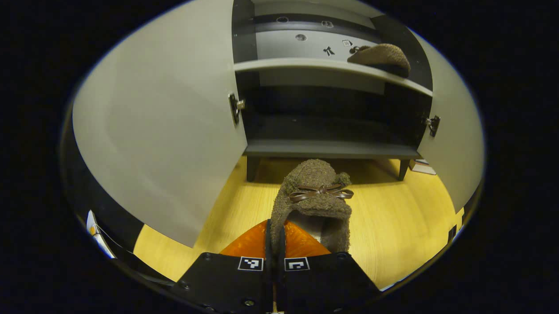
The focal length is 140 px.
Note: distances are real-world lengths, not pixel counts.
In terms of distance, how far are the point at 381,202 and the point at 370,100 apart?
0.376m

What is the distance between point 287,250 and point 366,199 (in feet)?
0.844

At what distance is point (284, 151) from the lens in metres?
0.254

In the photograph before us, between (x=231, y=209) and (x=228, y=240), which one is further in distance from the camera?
(x=231, y=209)

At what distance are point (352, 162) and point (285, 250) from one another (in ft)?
1.142

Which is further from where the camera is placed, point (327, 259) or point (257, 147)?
point (257, 147)

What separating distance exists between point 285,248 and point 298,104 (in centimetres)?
46.3

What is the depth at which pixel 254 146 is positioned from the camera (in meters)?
0.274

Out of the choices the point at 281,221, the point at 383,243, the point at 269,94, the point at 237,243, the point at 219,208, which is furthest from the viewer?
the point at 269,94

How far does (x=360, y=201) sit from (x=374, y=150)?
0.413 ft

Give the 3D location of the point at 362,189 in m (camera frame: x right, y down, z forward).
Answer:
(0.192, 0.084, 0.281)

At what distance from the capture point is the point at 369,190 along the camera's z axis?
10.76 inches

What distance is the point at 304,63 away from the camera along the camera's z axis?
0.166 meters

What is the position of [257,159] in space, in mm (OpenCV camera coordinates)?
(-51, 6, 321)

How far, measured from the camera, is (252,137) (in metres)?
0.310

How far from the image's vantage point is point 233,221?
242 mm

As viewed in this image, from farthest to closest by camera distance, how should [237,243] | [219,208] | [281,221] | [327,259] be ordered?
[219,208] > [281,221] > [237,243] > [327,259]

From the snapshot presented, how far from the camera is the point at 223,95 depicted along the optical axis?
0.590ft

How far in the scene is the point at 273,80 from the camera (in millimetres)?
405

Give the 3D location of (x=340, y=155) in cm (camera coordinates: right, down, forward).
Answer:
(11.1, -0.4, 24.0)

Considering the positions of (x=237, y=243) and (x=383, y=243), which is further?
(x=383, y=243)

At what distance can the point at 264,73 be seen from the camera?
0.396m

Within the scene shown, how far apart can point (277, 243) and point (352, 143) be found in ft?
0.837
